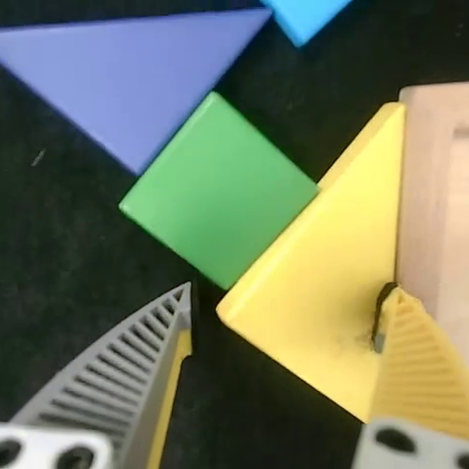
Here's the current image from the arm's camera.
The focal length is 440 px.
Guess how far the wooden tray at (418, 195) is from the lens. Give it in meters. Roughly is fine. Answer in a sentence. The estimated depth of the wooden tray at (418, 195) from the camera is 0.11 meters.
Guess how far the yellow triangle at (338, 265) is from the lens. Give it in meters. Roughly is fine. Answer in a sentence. The estimated depth of the yellow triangle at (338, 265) from the camera is 0.11 meters.
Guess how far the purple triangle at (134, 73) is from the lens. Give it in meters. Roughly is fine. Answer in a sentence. The estimated depth of the purple triangle at (134, 73) from the camera is 0.10 meters.
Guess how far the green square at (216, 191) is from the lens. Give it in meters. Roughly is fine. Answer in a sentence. The estimated depth of the green square at (216, 191) from the camera is 0.10 meters.
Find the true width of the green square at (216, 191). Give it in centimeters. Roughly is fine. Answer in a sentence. Measured across, the green square at (216, 191) comes to 3 centimeters.
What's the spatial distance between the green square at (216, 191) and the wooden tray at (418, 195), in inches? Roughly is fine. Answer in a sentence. Measured point to point, the green square at (216, 191) and the wooden tray at (418, 195) are 2 inches apart.
